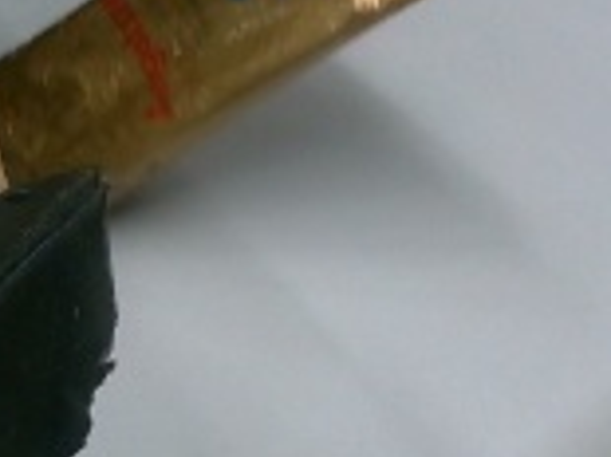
Prompt: Which of the point at (585, 96) and the point at (124, 41) is the camera farther from?
Response: The point at (585, 96).

Prompt: Need depth of the point at (498, 360) from the camera. Roughly is fine.
Response: 32 centimetres.

Prompt: Which is nearest the camera out of the point at (522, 143) and the point at (1, 135)?
Response: The point at (1, 135).

Prompt: Estimate the true distance between the point at (1, 135) and the point at (143, 210). Roughly is fine.
Response: 6 centimetres.

Prompt: What distance is the point at (143, 210) from the camera at? Roughly is fine.
Response: 36 centimetres.

Prompt: Could you tell me how far apart the point at (589, 309) and the point at (124, 41) really are? Roughly is fine.
Response: 21 centimetres.

Prompt: Is the gap between the camera and the point at (589, 309) smaller than 80 centimetres?
Response: Yes.

